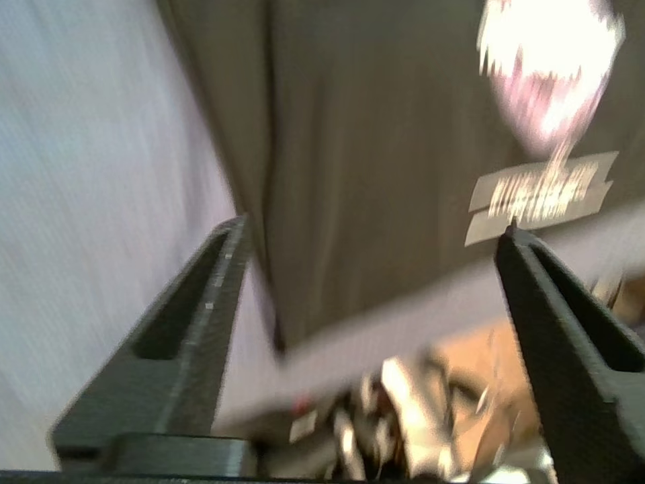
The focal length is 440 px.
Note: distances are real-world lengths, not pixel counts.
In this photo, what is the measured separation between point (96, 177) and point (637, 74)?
40.9cm

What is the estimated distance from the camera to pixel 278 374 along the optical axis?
26.2cm

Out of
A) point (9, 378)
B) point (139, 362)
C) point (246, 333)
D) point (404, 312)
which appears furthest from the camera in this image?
point (404, 312)

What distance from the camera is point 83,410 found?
0.065 m

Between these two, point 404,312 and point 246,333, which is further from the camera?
point 404,312

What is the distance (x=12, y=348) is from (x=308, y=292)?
139 millimetres

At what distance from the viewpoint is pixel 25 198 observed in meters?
0.180

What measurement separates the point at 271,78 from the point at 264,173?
0.048 metres

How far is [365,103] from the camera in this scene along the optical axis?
0.248 m

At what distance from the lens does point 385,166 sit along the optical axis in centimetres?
25.9

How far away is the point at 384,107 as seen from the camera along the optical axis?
254 mm

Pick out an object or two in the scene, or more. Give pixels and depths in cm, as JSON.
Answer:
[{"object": "shirt", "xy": [367, 134], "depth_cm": 25.1}]

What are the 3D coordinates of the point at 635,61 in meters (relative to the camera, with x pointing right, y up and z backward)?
(0.257, 0.148, -0.346)

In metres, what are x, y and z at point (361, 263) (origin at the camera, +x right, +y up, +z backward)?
(0.023, -0.013, -0.264)

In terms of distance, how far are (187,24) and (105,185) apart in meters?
0.082

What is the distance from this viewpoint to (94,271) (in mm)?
195

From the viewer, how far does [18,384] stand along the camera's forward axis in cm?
19.0

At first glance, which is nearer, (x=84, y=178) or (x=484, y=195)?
(x=84, y=178)
